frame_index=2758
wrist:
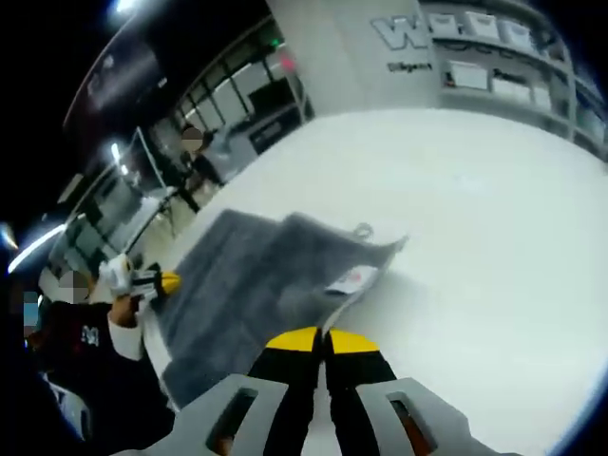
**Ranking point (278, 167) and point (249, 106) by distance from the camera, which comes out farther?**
Point (249, 106).

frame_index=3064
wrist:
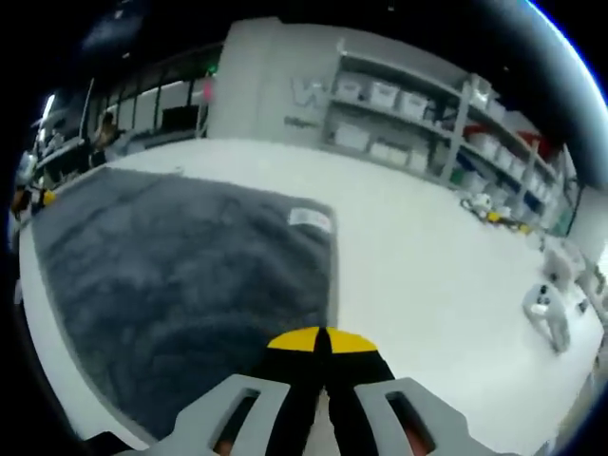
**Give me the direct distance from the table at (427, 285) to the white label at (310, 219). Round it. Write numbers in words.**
Fifteen centimetres.

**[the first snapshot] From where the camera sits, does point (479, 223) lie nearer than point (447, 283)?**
Nope.

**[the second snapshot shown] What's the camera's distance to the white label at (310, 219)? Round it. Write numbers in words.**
Twenty-four centimetres.

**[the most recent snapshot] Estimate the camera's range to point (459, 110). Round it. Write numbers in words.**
One hundred fifty centimetres.

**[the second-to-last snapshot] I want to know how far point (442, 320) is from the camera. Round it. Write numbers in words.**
Seventeen centimetres.

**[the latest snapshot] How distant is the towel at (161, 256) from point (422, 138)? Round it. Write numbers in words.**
Three hundred centimetres.

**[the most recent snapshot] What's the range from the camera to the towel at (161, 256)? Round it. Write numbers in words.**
Fourteen centimetres.

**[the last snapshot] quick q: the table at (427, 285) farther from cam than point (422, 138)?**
Nope.

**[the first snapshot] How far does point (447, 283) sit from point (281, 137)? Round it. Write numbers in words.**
Two hundred forty-seven centimetres.

